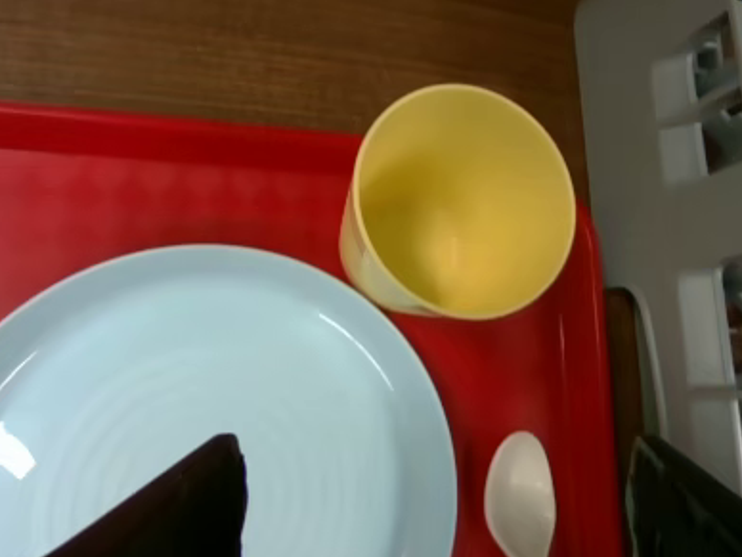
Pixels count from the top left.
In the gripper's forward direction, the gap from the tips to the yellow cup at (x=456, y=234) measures 6.7 inches.
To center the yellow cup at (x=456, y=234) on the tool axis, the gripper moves 0.2 inches to the right and 1.6 inches down.
